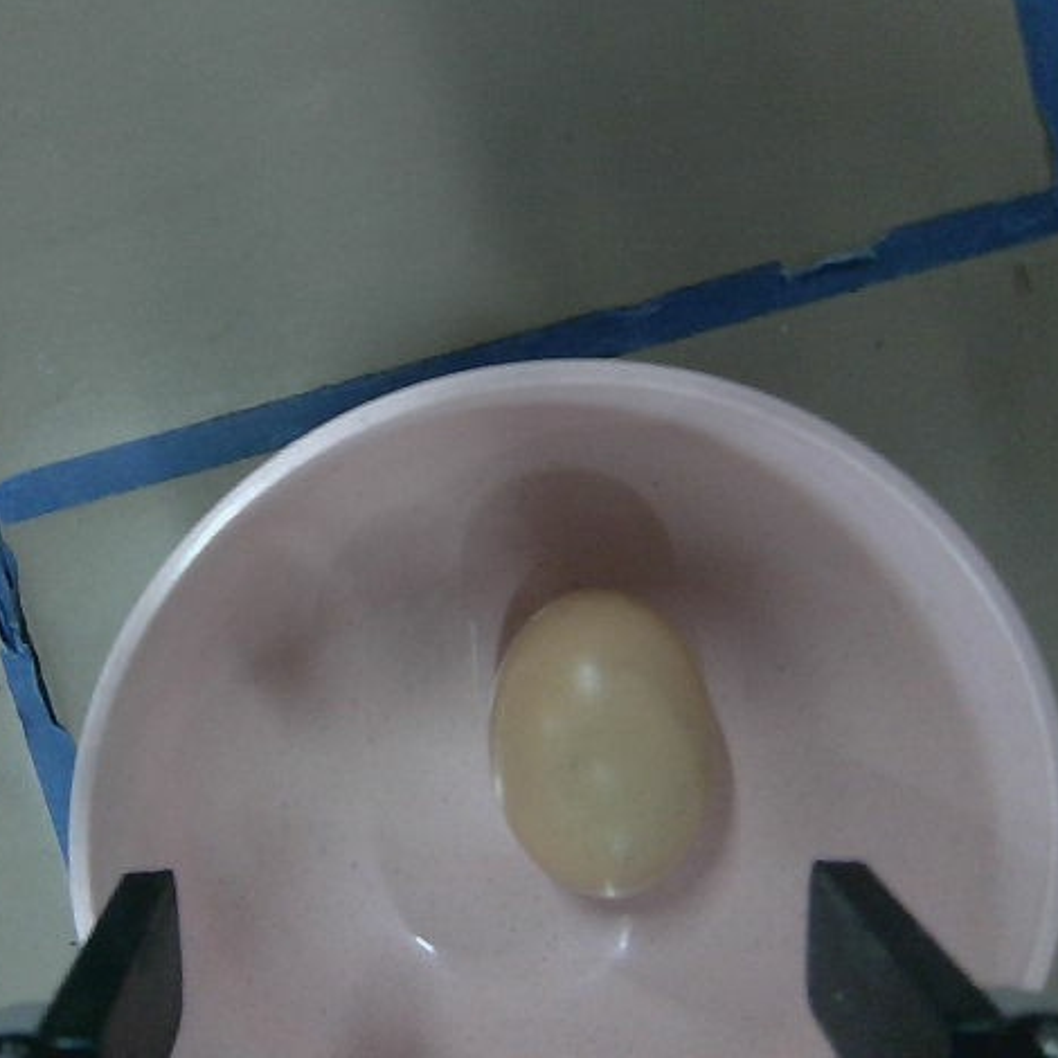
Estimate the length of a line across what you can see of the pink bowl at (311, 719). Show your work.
Real size: about 14.1 cm
Opposite edges: (91, 710), (1056, 710)
Size in the image = 1056 - 91 = 965 px
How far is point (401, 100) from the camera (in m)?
0.206
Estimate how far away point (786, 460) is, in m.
0.157
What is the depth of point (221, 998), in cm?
17.7
